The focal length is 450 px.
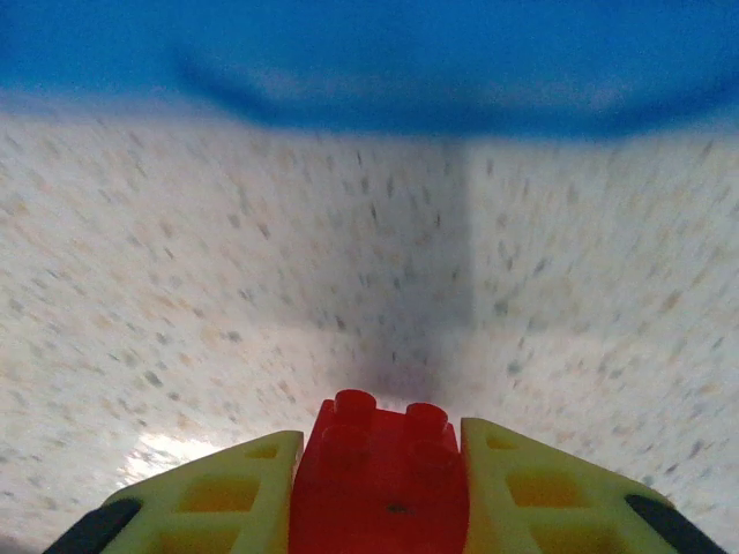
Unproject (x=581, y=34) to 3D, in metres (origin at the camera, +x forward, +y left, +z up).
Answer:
(0.107, -0.050, 0.059)

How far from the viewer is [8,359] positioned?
133 mm

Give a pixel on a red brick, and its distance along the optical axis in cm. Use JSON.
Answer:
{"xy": [375, 473], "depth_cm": 6.8}

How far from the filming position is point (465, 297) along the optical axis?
0.120 metres

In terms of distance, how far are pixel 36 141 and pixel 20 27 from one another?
28 mm

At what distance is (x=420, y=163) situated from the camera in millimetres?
115

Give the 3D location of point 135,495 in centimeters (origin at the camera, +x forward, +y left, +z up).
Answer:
(6.4, 3.4, -3.1)

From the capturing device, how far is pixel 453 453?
0.250ft

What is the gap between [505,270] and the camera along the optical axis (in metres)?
0.118

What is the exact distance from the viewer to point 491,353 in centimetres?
12.2

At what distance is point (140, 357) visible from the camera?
0.425 feet

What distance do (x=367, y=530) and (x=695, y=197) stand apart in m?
0.110

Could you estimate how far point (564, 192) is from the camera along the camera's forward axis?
11.4 cm

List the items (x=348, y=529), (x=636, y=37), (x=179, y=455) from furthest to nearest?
(x=179, y=455), (x=636, y=37), (x=348, y=529)

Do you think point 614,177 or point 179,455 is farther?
point 179,455

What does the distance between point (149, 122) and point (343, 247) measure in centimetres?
6.0

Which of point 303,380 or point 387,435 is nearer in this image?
point 387,435

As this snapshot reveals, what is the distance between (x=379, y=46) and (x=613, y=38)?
0.184ft
